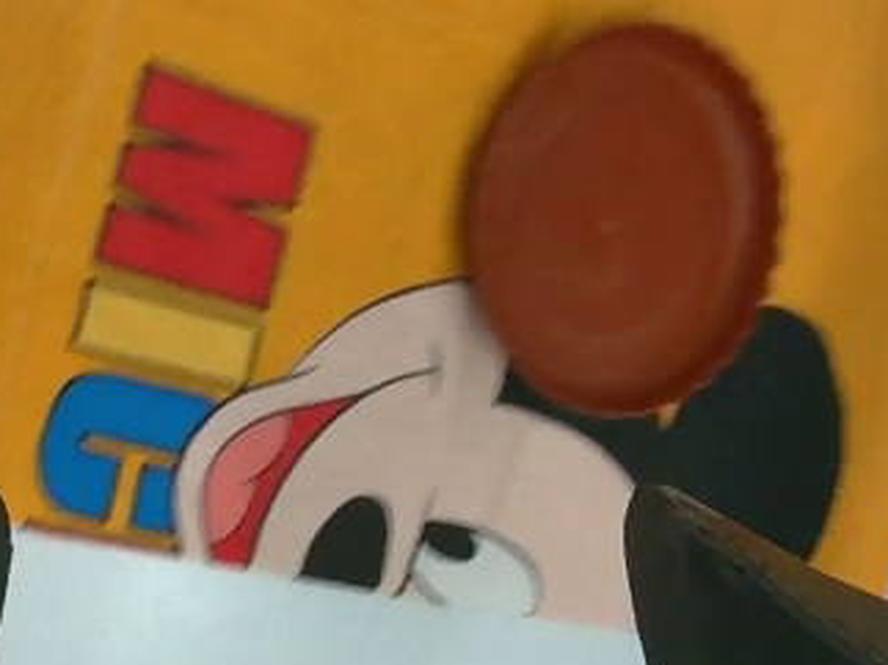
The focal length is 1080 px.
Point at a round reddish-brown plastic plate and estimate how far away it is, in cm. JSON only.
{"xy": [627, 197], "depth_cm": 49.3}
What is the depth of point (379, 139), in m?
0.436
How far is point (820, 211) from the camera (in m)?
0.547
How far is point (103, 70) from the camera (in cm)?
38.5
